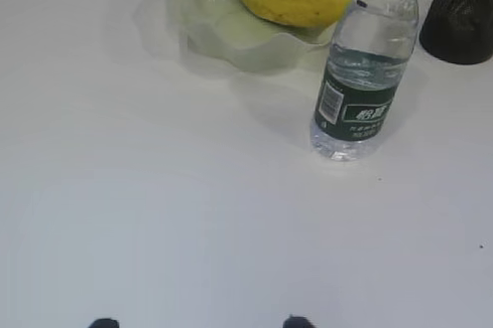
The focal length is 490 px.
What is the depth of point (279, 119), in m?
0.487
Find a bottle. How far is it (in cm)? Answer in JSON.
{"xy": [375, 35], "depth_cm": 35.3}
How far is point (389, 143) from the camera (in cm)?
46.3
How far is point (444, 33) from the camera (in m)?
0.523
